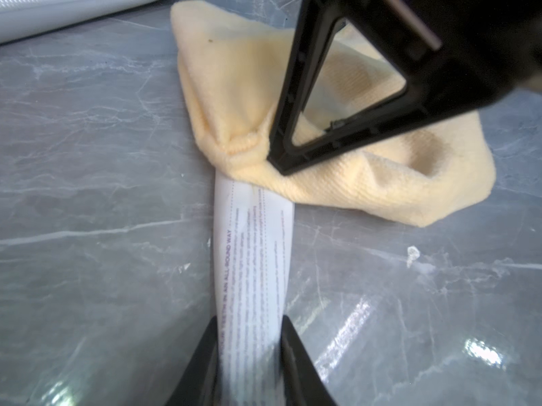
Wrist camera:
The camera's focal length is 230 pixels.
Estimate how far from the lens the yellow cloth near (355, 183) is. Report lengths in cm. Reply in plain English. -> About 11.1 cm from the camera.
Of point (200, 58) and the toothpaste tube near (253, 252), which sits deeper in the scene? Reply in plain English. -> It would be point (200, 58).
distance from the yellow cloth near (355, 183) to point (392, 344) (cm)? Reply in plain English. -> The distance is about 7.5 cm.
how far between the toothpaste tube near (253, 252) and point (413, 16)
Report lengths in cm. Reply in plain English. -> approx 9.1 cm
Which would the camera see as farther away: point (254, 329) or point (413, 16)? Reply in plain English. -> Point (254, 329) lies farther out.
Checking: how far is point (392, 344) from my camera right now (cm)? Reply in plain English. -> About 11.7 cm.
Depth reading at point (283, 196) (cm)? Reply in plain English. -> It's roughly 12.1 cm from the lens.
